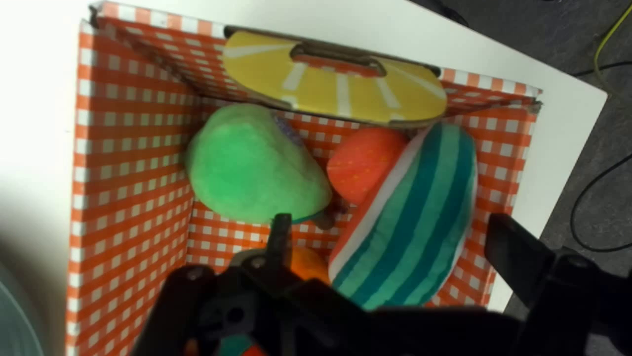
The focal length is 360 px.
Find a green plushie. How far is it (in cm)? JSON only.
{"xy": [252, 163], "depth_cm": 17.5}
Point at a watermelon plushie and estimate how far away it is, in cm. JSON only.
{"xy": [410, 222], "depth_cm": 15.8}
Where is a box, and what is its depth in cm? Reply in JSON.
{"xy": [118, 163], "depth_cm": 15.4}
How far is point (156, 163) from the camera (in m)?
0.18
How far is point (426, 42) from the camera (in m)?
0.24
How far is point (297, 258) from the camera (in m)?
0.22
